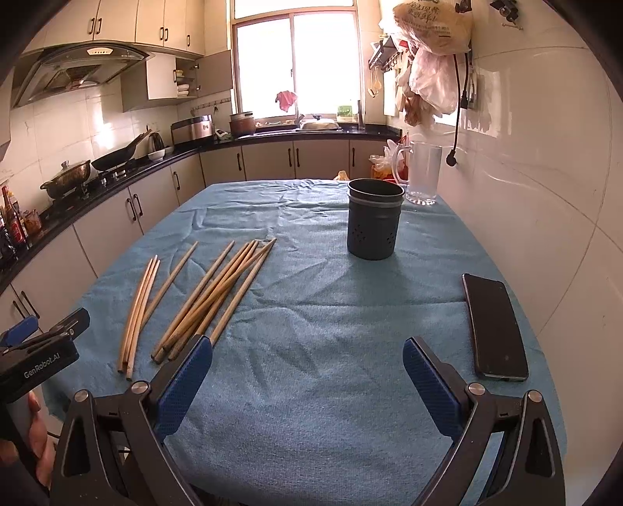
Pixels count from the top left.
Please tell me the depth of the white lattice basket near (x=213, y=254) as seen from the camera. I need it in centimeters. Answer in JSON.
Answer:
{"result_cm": null}
Q: distance between the point at (x=231, y=152) and the point at (x=198, y=126) in centimeters? Answer in JSON.
Answer:
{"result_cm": 35.7}
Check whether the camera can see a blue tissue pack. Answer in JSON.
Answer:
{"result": false}
black phone visible? Answer in JSON.
Answer:
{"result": true}
How far is the dark utensil holder near (x=374, y=222) from where the picture was taken in centimeters? Answer in JSON.
Answer:
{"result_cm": 30.4}
